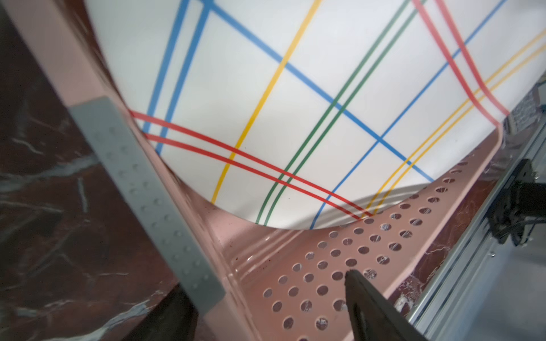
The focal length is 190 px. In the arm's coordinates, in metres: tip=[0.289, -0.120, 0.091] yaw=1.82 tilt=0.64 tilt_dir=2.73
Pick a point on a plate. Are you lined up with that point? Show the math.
Plate: pixel (306, 108)
Where the gripper would land, going straight down: (236, 234)
Offset right in the picture ≈ 0.022 m
Offset up in the picture ≈ 0.082 m
Picture right, in the arm's axes = (cos(yaw), sin(yaw)) = (cos(1.82), sin(1.82)) = (-0.247, 0.969)
Picture up, in the arm's axes = (-sin(yaw), cos(yaw)) = (-0.969, -0.247)
Move = offset right * picture right + offset up * picture up = 0.022 * (-0.247, 0.969) + 0.082 * (-0.969, -0.247) = (-0.085, 0.001) m
Target = tip + move = (0.289, -0.120) + (-0.085, 0.001) = (0.204, -0.119) m
Length of the move = sqrt((-0.085)^2 + 0.001^2) = 0.085 m
Lined up (within 0.02 m)? 0.085 >= 0.02, so no
